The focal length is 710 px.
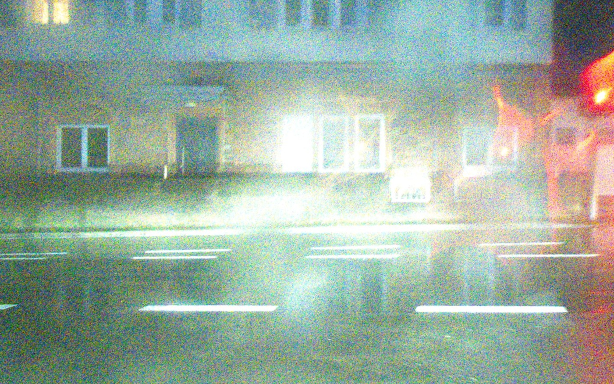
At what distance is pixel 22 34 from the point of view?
2002 centimetres

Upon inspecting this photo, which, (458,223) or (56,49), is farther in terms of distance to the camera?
(56,49)

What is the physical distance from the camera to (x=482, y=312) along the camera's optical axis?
7.03m

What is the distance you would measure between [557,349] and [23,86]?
18.1 meters

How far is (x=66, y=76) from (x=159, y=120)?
113 inches

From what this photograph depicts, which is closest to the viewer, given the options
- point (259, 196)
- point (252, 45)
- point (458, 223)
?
point (458, 223)

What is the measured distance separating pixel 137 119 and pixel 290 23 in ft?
16.3

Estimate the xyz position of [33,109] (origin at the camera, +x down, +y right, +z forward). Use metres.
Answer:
(-2.19, -7.59, 20.13)

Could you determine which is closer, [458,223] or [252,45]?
[458,223]

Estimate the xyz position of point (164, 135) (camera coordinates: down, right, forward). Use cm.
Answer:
(-151, -396, 1993)

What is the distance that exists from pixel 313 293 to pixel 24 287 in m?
8.06

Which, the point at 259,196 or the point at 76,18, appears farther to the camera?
the point at 76,18

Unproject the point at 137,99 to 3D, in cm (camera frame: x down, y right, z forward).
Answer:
(-247, -475, 2014)

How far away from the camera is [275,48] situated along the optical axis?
19.4m

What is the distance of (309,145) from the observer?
1962cm

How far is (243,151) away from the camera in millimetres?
19640

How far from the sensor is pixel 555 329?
6221 millimetres

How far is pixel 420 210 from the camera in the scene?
1659 centimetres

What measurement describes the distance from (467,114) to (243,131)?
6.22 meters

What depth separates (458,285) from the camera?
63.8ft

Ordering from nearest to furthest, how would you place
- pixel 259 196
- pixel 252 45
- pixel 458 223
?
pixel 458 223
pixel 259 196
pixel 252 45

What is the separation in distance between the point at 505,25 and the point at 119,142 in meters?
11.1

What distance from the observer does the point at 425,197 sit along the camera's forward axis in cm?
1924
